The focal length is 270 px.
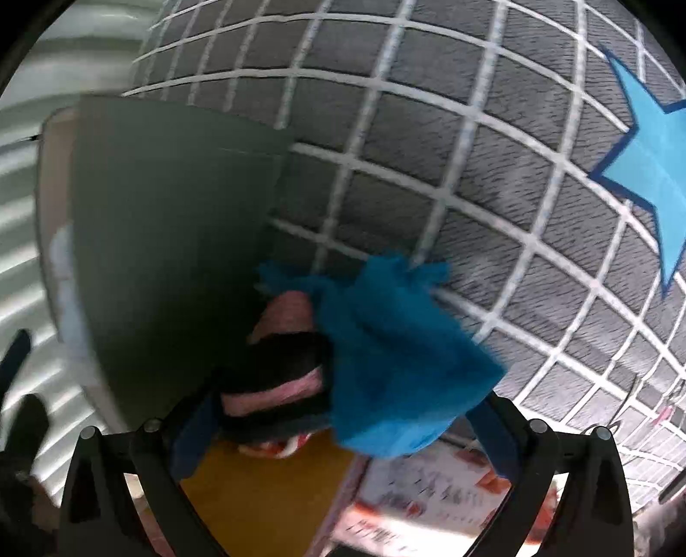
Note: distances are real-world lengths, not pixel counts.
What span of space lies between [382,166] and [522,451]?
11.2cm

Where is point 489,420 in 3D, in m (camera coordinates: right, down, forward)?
(0.052, 0.050, 0.074)

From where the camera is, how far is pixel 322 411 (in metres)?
0.082

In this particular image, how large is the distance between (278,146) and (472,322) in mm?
113

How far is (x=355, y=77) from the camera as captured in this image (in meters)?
0.088

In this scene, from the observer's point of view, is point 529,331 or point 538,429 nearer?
point 538,429

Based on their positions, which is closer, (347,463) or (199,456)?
(199,456)

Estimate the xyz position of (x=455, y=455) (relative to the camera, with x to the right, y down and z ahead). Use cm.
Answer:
(6.4, 10.0, 11.6)

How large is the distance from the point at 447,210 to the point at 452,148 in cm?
2.5

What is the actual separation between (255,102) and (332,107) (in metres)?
0.043

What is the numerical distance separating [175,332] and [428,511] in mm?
138

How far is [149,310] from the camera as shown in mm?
76

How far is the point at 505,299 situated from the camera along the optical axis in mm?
96

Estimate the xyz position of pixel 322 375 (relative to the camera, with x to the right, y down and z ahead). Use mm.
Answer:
(-7, 33, 86)

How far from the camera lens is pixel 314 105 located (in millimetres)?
98

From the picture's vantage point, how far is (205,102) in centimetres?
11.6

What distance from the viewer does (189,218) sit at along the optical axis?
79 millimetres

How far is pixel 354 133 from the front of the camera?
97 millimetres

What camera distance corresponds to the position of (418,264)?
10.4cm

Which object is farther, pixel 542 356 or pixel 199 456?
pixel 542 356
